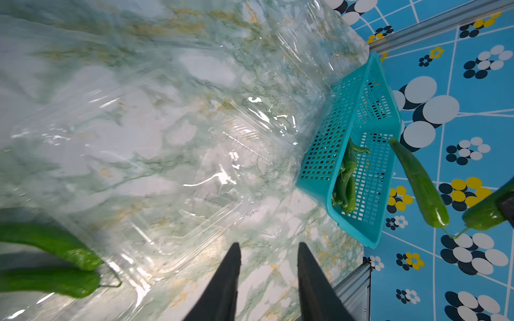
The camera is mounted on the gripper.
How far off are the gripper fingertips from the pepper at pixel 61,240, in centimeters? Estimated at 19.1 cm.
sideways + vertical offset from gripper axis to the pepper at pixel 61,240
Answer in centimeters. It's 17.9 cm left and 4.9 cm down in the gripper's frame.
